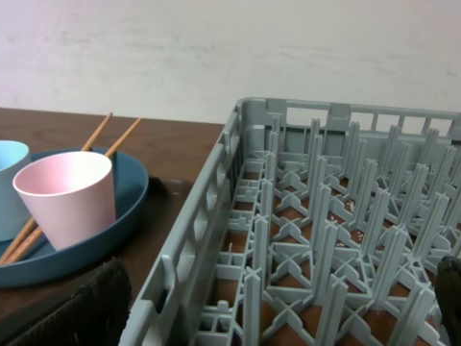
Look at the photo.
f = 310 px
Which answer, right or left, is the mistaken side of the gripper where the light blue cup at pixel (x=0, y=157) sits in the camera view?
Right.
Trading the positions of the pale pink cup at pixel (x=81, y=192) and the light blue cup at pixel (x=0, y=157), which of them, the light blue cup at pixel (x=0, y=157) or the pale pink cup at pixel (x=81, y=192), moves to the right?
The light blue cup.
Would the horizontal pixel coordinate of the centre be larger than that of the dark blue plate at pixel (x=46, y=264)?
Yes.
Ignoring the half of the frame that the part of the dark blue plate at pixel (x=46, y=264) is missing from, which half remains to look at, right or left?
Left.
